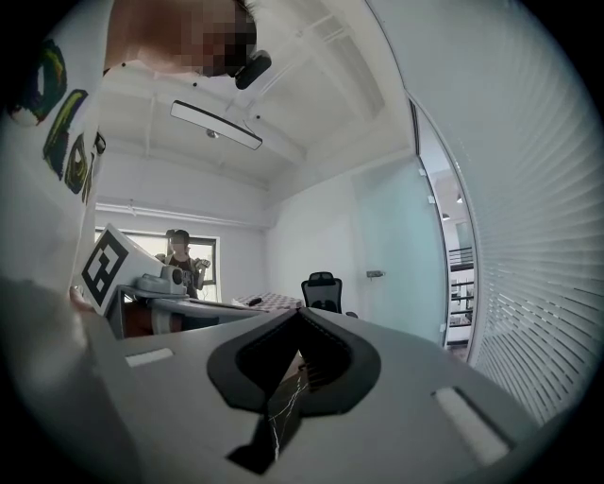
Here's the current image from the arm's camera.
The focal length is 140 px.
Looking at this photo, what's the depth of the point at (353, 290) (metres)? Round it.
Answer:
1.76 metres
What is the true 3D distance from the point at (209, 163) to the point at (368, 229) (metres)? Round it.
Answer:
3.08 metres
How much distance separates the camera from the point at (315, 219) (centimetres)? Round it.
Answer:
228 centimetres
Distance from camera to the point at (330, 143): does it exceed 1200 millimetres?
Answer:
yep
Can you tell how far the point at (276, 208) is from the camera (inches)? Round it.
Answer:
117 inches
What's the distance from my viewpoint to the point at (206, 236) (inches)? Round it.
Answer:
95 inches
